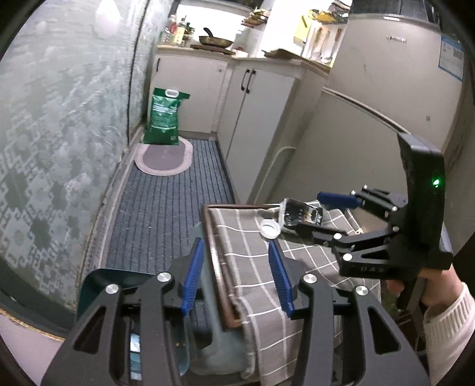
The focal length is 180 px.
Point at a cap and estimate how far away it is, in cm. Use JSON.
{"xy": [270, 229], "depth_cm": 27.2}
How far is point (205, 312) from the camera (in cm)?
52.4
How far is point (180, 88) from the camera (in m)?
1.114
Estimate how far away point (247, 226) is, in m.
0.264
